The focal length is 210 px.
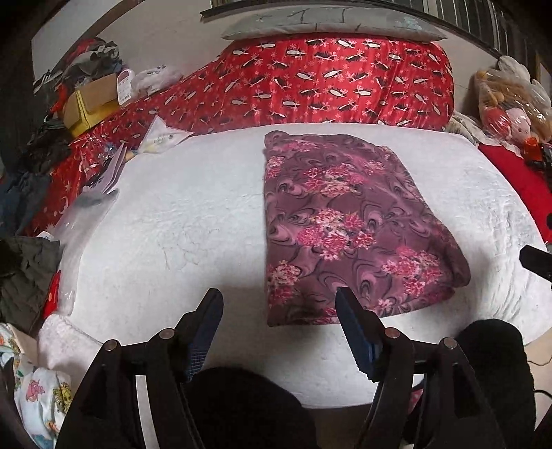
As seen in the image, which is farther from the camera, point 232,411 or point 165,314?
point 165,314

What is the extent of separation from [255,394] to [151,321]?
150 mm

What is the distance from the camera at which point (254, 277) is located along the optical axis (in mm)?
239

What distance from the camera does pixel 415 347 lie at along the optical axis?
0.06 metres

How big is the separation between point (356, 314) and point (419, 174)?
14.86 inches

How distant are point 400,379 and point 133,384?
3.60 inches

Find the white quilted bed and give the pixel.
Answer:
[193,221]

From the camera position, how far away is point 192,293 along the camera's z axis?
0.23 meters

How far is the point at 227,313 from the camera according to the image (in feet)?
0.69

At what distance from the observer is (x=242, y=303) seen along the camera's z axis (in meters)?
0.22

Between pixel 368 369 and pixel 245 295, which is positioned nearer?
pixel 368 369

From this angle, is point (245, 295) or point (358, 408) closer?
point (358, 408)

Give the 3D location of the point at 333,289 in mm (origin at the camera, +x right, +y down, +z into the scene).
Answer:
(55, 56, 199)

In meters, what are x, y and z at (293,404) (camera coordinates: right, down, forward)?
(0.014, 0.145, 0.137)

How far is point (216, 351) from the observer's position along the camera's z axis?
0.18m

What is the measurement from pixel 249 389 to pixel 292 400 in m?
0.04

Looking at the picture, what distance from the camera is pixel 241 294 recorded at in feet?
0.74

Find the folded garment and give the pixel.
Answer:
[345, 221]

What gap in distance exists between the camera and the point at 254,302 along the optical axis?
0.22 metres
